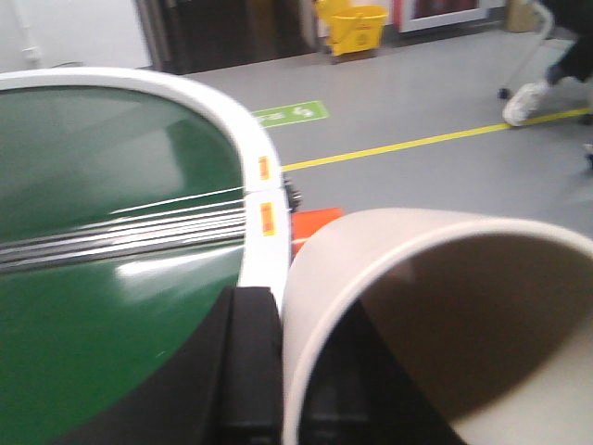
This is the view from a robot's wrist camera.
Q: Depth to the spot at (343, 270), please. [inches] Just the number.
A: 4.0
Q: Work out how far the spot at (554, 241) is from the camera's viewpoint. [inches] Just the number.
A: 3.9
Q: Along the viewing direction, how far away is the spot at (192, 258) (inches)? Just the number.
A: 27.9
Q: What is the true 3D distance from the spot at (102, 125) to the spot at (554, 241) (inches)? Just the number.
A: 48.4
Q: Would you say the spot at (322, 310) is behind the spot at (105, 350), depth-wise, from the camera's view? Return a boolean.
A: false
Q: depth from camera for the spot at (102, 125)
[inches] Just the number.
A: 46.8
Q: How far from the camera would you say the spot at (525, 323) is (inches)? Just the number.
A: 5.3
